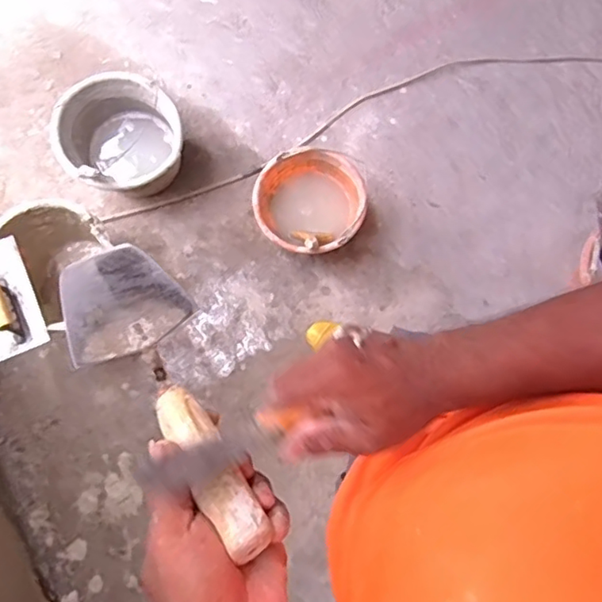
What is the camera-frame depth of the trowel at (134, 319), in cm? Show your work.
Edge pixels: (59, 272), (272, 533)
True size parallel to the image plane ≈ 24.3 cm
Apparent size = √((272 - 59)² + (533 - 272)²) = 337 px
Focal length ≈ 570 px
Depth = focal length · true size / apparent size = 570 · 24.3 / 337 = 41.1 cm
